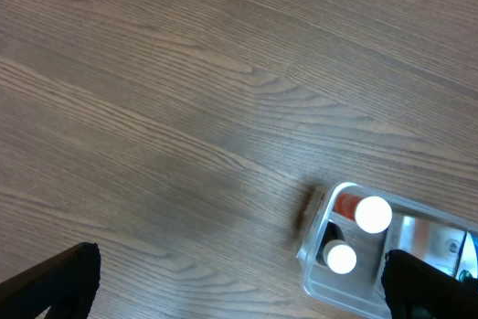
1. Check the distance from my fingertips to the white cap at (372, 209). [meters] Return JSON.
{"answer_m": 0.221}
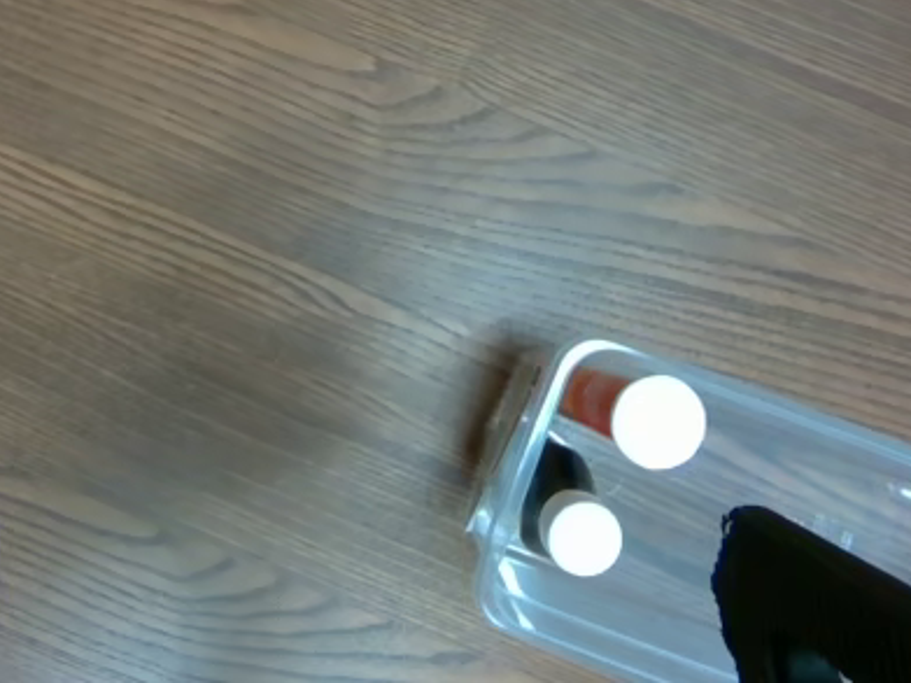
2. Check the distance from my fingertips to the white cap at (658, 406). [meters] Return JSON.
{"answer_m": 0.218}
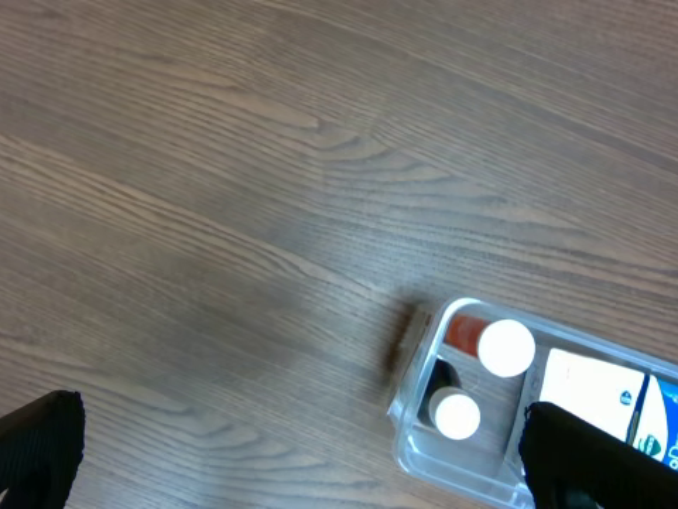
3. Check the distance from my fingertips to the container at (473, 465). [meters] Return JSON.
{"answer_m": 0.383}
